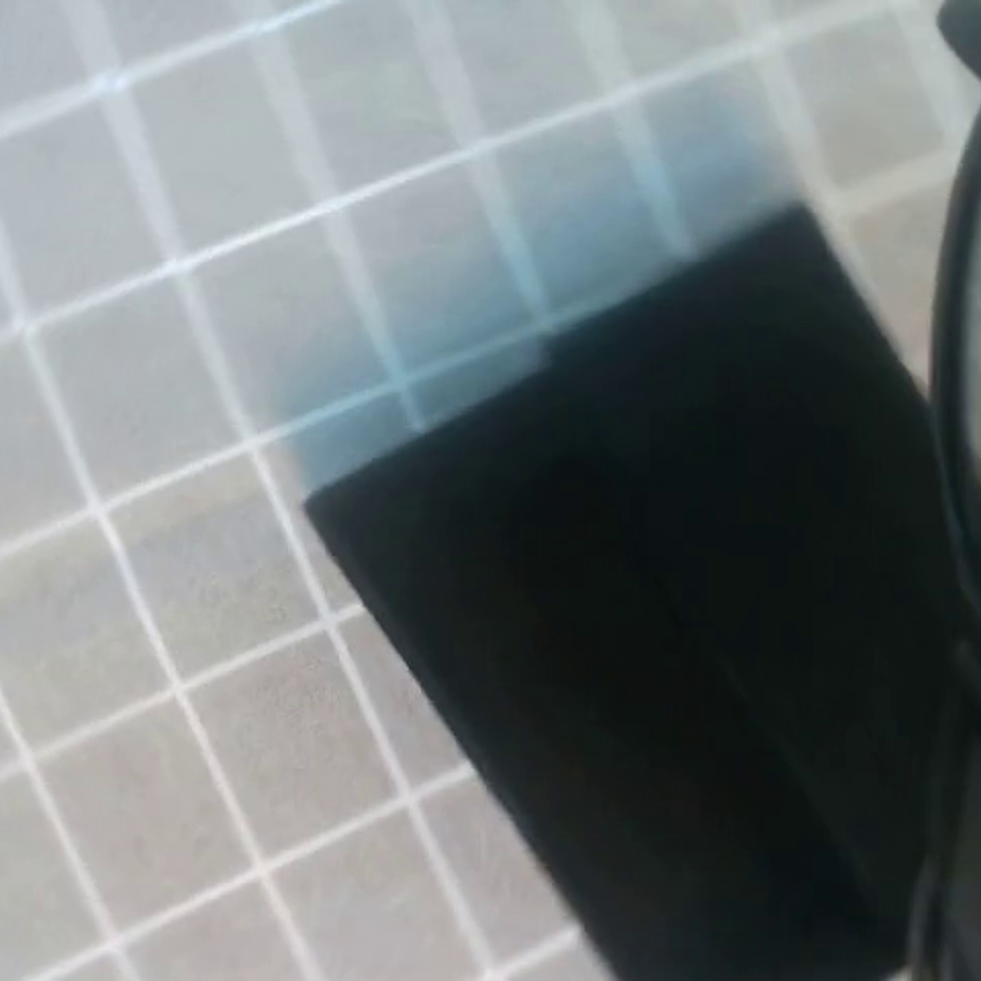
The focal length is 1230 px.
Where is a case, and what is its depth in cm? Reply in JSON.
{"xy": [640, 657], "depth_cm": 30.2}
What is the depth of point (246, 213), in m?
0.31
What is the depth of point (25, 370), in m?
0.31
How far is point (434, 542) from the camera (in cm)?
30.5
